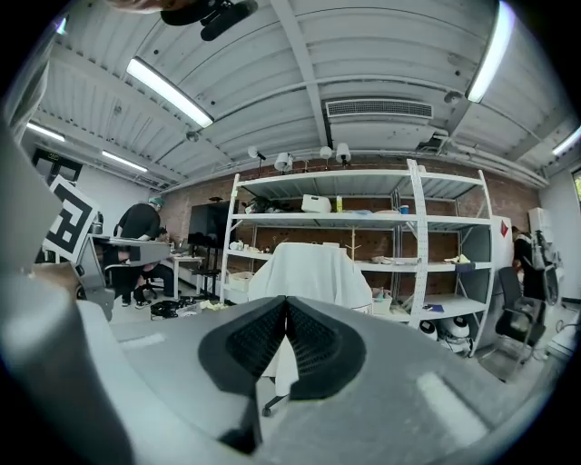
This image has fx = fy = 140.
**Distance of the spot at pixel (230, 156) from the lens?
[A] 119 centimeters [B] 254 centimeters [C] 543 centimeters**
B

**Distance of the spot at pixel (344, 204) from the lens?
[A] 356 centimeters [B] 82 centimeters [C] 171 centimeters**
C

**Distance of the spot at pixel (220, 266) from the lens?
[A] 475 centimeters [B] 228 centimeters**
B

